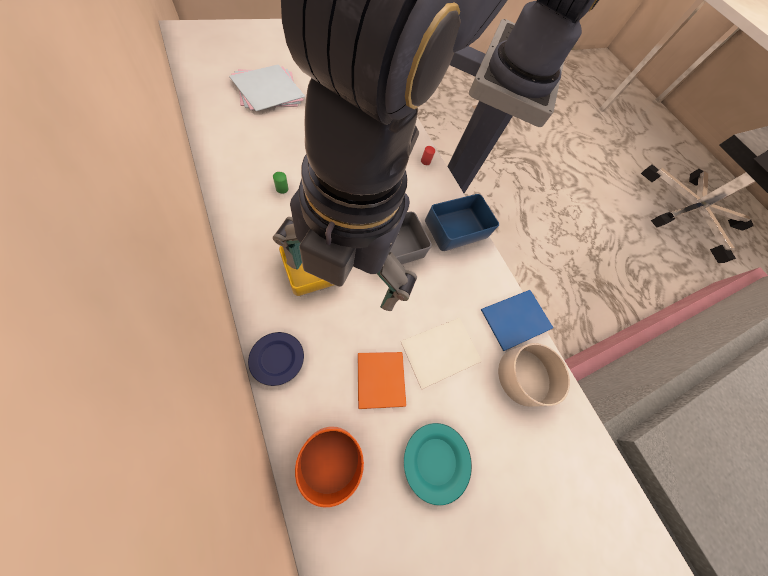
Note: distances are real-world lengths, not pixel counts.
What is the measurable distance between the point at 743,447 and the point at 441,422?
80.7cm

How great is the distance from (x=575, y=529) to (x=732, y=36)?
12.079 feet

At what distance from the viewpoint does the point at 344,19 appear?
8.8cm

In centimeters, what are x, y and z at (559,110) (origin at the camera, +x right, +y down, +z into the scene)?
(140.1, -141.7, 229.1)

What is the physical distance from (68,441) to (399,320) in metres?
0.447

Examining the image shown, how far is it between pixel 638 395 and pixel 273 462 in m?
0.915

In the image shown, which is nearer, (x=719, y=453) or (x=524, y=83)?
(x=524, y=83)

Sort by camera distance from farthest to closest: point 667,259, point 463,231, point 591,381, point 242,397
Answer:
point 667,259 → point 591,381 → point 463,231 → point 242,397

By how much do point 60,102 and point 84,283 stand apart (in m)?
0.134

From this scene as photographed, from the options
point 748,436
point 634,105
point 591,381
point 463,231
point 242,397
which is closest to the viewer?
point 242,397

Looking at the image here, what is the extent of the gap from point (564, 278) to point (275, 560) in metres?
1.790

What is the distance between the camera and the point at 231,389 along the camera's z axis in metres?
0.351

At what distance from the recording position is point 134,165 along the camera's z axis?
279mm

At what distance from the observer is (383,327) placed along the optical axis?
0.525 metres

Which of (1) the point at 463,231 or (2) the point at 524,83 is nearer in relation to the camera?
(2) the point at 524,83

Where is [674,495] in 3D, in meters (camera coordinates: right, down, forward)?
(0.621, 0.444, 0.614)

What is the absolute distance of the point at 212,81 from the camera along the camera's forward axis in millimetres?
688

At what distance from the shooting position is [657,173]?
6.578ft

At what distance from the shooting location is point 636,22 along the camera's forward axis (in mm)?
2621

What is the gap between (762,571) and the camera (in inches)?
23.05

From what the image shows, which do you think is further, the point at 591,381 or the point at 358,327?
the point at 591,381

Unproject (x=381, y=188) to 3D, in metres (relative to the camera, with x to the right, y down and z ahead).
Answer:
(-0.001, -0.052, 0.151)

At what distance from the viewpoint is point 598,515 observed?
0.466 metres
